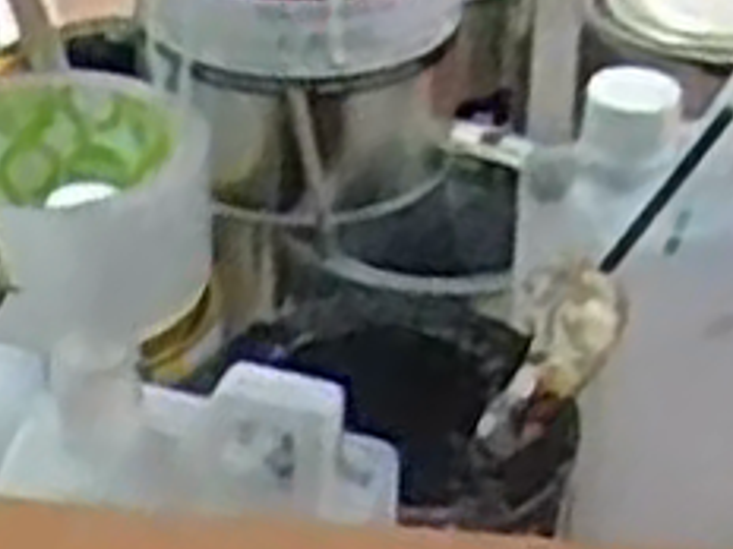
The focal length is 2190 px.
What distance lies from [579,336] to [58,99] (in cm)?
19.3

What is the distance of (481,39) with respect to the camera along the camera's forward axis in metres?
0.95

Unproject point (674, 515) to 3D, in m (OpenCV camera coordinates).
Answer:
(0.093, 0.073, 0.680)

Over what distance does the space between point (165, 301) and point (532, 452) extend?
0.423 feet

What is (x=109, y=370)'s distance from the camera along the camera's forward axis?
21.38 inches

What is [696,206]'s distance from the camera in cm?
64.9

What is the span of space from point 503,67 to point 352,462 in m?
0.43

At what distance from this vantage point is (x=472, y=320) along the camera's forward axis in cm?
67.4

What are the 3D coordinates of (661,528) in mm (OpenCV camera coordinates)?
(89, 77, 677)

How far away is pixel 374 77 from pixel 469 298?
3.31 inches

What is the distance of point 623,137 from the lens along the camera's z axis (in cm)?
63.5

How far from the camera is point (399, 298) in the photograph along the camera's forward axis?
2.238ft

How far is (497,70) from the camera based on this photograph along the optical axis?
967mm

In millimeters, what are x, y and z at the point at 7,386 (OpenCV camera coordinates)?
(-97, 31, 588)

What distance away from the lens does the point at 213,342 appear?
0.67m

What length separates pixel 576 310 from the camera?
1.967 feet

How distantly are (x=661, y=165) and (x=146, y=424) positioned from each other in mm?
176
